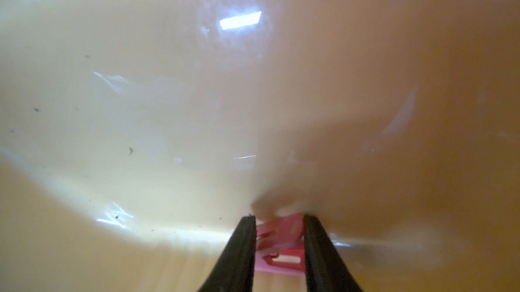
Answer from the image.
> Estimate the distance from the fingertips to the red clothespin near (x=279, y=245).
1.0 centimeters
